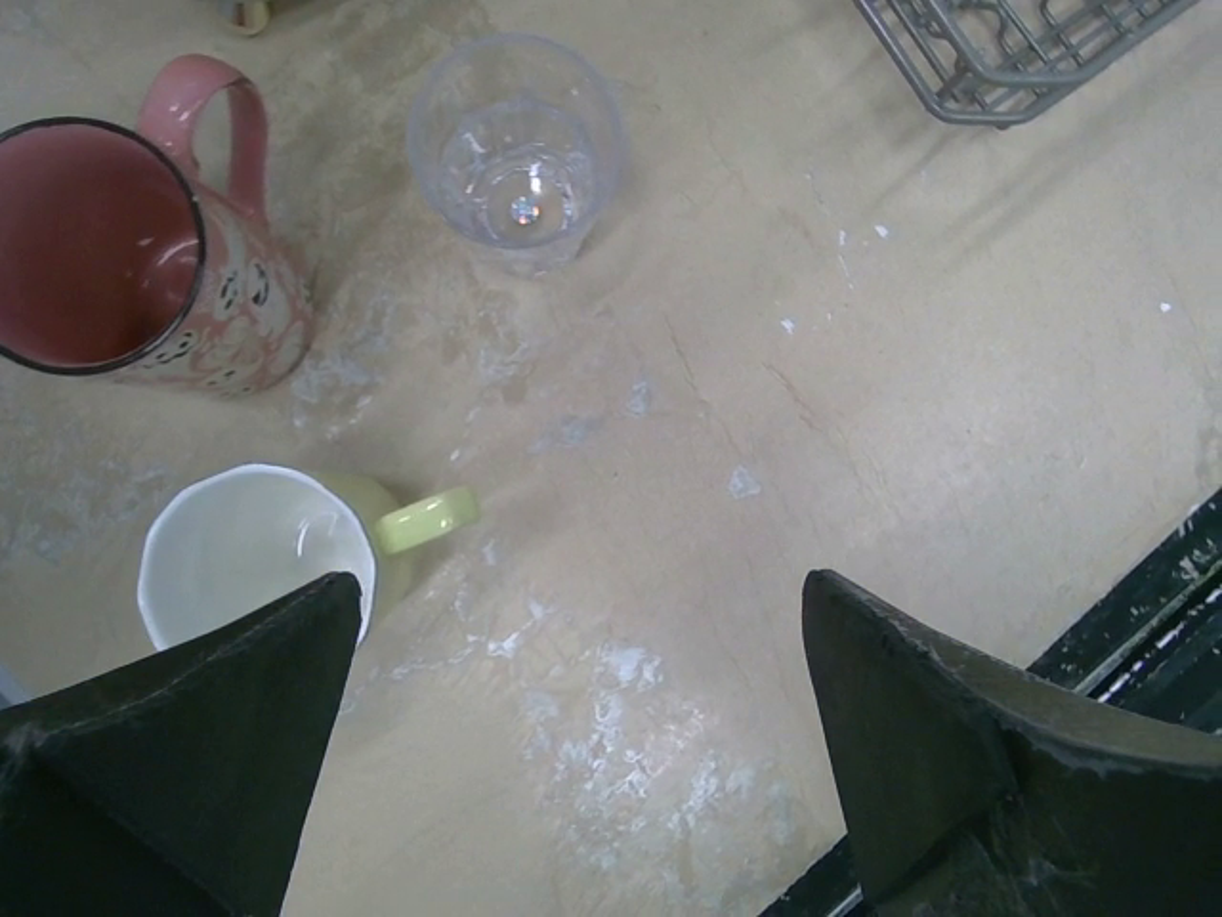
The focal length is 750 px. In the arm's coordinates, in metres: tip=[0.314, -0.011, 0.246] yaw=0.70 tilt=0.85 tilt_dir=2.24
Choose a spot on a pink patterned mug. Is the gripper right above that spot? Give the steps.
Pink patterned mug: at (142, 276)
Going straight down, the gripper lands at: (583, 521)
Offset right in the picture ≈ -0.209 m
Offset up in the picture ≈ 0.117 m
Picture right, in the arm's axes = (cos(yaw), sin(yaw)) = (cos(0.70), sin(0.70)) = (0.765, 0.644)
Picture up, in the arm's axes = (-sin(yaw), cos(yaw)) = (-0.644, 0.765)
Move = offset right × picture right + offset up × picture up = -0.209 × (0.765, 0.644) + 0.117 × (-0.644, 0.765) = (-0.235, -0.045) m
New position = tip + move = (0.314, -0.011) + (-0.235, -0.045) = (0.079, -0.056) m
Distance to move = √((-0.235)² + (-0.045)²) = 0.239 m
Lined up (within 0.02 m)? 0.239 ≥ 0.02, so no
